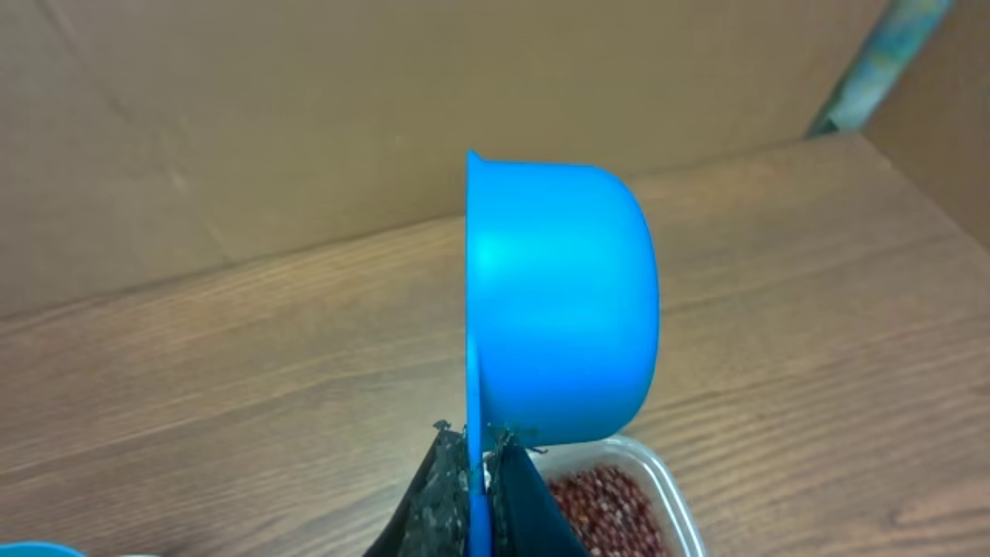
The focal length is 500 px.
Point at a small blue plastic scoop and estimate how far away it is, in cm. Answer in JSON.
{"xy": [562, 263], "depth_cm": 9.9}
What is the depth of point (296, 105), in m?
0.40
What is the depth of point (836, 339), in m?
0.44
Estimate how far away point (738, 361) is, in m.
0.43
